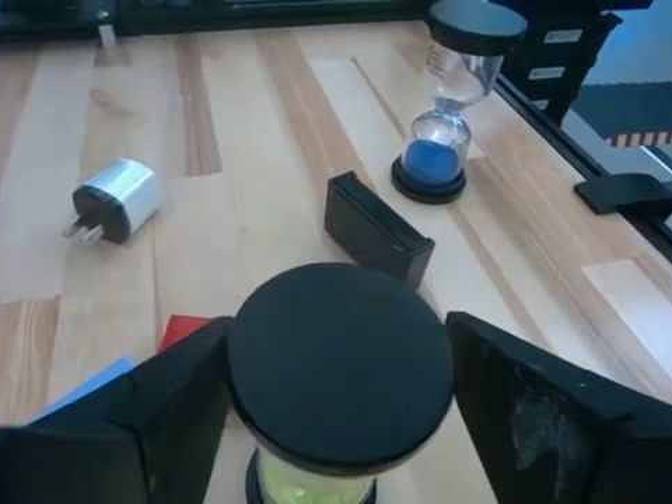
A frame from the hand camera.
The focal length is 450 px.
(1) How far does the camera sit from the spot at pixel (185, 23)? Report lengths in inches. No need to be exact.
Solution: Close to 16 inches.
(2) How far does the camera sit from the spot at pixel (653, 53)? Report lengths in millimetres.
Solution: Estimated at 2534 millimetres.
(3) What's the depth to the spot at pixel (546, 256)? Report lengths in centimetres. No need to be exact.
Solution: About 26 centimetres from the camera.
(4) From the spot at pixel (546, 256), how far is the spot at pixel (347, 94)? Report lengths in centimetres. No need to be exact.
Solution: 19 centimetres
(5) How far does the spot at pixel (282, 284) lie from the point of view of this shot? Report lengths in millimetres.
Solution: Depth: 93 millimetres.
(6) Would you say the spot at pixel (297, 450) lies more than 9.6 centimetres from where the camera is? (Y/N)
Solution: N.
